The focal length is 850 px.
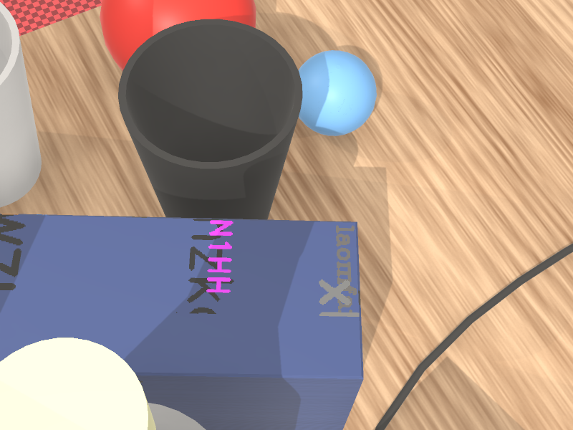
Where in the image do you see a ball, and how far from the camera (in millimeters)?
[336,92], 410 millimeters

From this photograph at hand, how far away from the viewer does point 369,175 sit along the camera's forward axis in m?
0.435

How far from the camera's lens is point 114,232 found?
1.017ft

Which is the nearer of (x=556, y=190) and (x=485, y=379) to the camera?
(x=485, y=379)

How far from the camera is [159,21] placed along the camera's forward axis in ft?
1.294

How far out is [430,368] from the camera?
388 millimetres

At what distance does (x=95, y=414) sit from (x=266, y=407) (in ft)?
0.610

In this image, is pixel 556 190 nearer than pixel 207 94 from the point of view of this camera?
No

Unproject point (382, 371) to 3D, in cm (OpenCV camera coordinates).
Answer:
(4.3, 7.1, 38.6)

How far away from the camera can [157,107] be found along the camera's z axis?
1.224 feet

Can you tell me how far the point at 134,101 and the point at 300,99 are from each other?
0.068m

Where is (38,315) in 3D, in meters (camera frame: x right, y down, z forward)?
(-0.085, 0.035, 0.294)

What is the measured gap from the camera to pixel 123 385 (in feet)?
0.470

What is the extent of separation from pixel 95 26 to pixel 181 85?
0.123m

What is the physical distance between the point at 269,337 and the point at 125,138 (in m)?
0.183

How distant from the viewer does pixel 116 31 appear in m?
0.406

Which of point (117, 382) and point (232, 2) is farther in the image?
point (232, 2)

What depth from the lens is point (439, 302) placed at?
40.4 cm
